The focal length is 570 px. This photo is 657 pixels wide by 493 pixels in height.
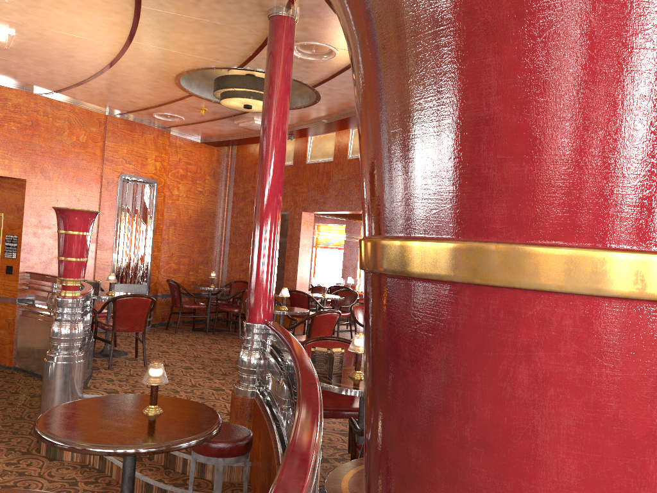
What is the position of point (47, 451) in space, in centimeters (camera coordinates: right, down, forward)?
(-227, 159, 458)

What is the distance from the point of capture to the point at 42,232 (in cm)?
751

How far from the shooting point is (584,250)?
25 cm

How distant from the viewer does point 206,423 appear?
2.71m

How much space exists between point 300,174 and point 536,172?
9202 mm

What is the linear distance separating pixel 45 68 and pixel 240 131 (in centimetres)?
314

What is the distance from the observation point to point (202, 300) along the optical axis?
33.5 ft

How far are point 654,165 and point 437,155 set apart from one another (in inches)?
3.9

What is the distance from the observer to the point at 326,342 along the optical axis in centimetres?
410

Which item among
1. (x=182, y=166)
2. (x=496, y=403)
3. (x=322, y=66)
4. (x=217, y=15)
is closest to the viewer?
(x=496, y=403)

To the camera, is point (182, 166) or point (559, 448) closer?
point (559, 448)

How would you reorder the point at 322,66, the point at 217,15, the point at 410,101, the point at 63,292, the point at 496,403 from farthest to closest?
the point at 322,66 > the point at 63,292 > the point at 217,15 > the point at 410,101 > the point at 496,403

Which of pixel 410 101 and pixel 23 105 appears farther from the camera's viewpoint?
pixel 23 105

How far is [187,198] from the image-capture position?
972 cm

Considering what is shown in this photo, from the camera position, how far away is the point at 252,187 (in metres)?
10.2

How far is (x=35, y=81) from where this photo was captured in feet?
22.6

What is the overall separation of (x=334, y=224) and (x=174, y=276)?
2.89 meters

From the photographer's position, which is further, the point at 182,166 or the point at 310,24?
the point at 182,166

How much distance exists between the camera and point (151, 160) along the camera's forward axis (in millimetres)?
8848

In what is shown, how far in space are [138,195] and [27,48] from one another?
11.3 ft

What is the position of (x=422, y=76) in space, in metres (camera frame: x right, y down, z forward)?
(0.05, -0.09, 0.30)

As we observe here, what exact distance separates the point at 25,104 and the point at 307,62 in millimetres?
4062

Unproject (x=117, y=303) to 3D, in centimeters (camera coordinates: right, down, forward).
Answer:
(-225, 53, 606)
